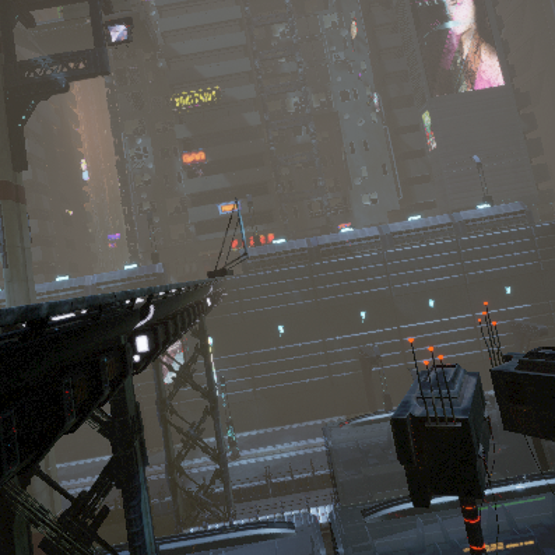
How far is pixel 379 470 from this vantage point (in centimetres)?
1925

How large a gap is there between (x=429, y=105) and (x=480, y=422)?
46401mm

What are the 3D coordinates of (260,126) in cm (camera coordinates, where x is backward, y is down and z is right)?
(-4610, -1624, -184)

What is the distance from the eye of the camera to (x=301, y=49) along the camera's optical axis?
48.6m

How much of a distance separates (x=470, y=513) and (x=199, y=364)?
1137 inches

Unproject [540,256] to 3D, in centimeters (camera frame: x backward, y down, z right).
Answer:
(-3716, -193, 2078)

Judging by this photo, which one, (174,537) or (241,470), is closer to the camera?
(174,537)

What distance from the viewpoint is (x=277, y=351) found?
119 feet

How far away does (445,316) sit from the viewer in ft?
122

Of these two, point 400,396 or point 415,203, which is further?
point 415,203

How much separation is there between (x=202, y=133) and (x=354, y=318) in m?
24.5

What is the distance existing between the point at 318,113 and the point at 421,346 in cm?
2721

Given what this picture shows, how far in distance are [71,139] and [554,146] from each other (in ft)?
247

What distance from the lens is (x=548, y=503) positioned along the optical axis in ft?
63.5

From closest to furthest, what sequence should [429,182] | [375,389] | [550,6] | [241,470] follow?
[241,470], [375,389], [429,182], [550,6]

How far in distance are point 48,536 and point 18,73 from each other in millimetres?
24515

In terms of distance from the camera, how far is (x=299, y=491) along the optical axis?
1017 inches

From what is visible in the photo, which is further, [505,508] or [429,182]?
[429,182]

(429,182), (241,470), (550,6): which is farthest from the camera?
(550,6)

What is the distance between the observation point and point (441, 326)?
121 feet

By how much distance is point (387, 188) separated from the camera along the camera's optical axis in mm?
49215

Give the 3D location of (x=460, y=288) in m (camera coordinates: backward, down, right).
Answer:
(-37.09, 0.63, 14.47)

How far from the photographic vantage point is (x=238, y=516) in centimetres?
2436
